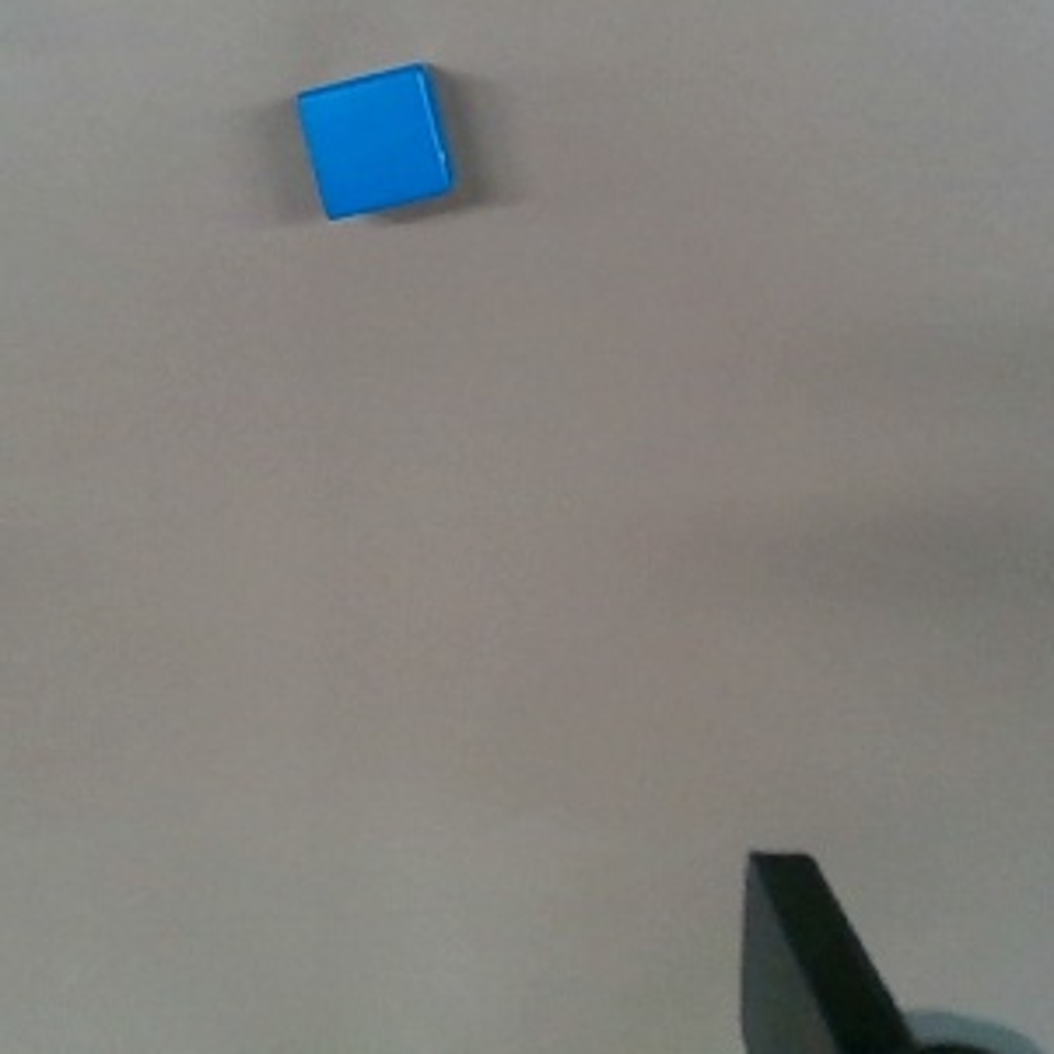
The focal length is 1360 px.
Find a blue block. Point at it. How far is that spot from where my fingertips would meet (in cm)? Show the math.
Where the fingertips would meet: at (361, 880), depth ≈ 16.4 cm
Blue block: at (376, 127), depth ≈ 51.1 cm
Forward = object depth - fingertip depth = 51.1 - 16.4 = 34.7 cm
Right of the fingertips ≈ -1.7 cm
Down from the fingertips ≈ -15.7 cm
Straight-line distance = √(forward² + right² + down²) = √(34.7² + (-1.7)² + (-15.7)²) = 38.1 cm
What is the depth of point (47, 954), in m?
0.665
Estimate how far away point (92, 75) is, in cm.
55.7
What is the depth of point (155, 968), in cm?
66.4
